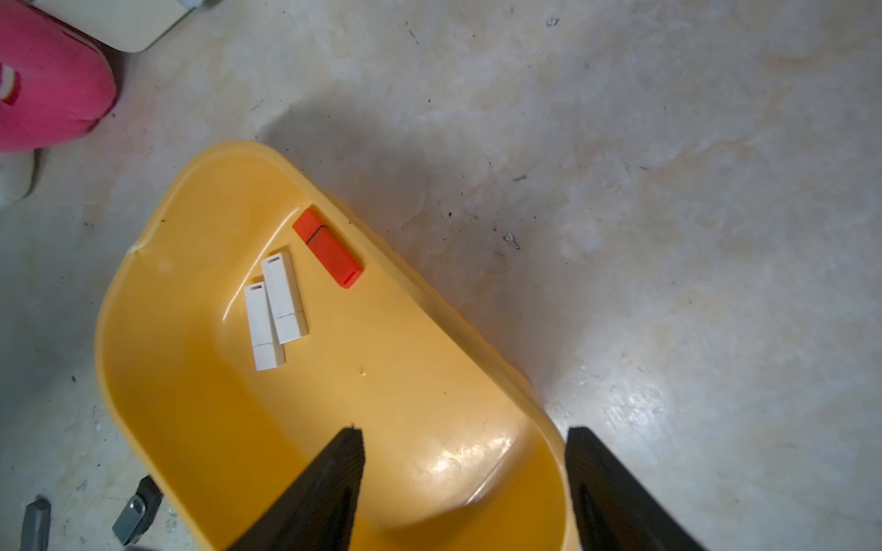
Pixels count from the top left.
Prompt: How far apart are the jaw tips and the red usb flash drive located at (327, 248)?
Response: Looks like 5.7in.

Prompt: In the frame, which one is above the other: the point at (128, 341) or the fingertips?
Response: The point at (128, 341) appears above the fingertips in the frame.

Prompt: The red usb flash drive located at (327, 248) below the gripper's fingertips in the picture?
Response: No.

